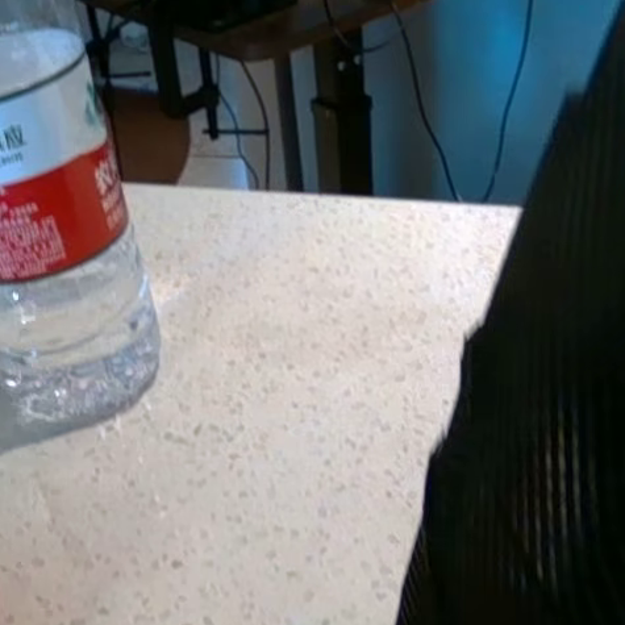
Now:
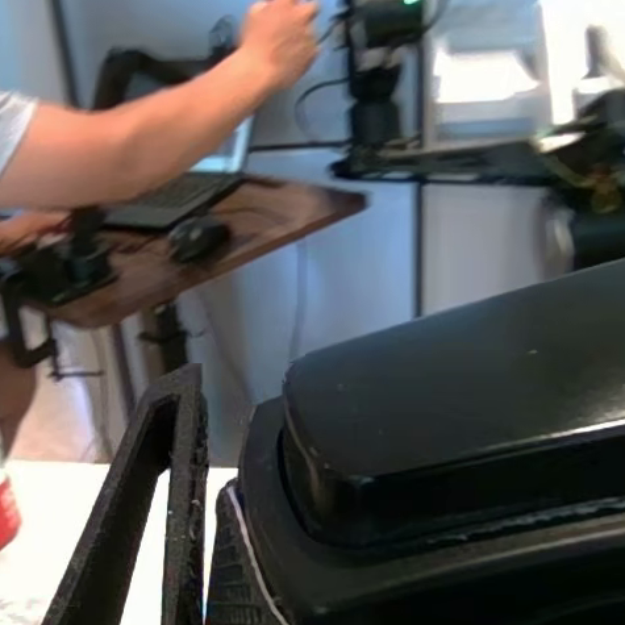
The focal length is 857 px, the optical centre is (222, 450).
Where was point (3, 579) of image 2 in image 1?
[96, 315]
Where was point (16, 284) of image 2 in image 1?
[169, 7]
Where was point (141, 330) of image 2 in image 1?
[316, 94]
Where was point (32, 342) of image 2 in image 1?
[186, 88]
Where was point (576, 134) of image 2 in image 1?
out of view
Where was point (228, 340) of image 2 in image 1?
[418, 121]
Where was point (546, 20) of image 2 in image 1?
out of view
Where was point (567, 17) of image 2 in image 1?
out of view
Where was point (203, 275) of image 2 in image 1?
out of view
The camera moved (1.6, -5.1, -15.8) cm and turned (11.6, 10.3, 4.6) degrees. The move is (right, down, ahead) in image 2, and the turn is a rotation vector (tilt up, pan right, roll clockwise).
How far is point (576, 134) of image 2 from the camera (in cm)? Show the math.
In image 1: out of view, so can't triangulate
Depth by eye ≈ 119.8 cm
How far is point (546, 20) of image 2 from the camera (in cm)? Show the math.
In image 1: out of view, so can't triangulate
Depth by eye ≈ 123.6 cm
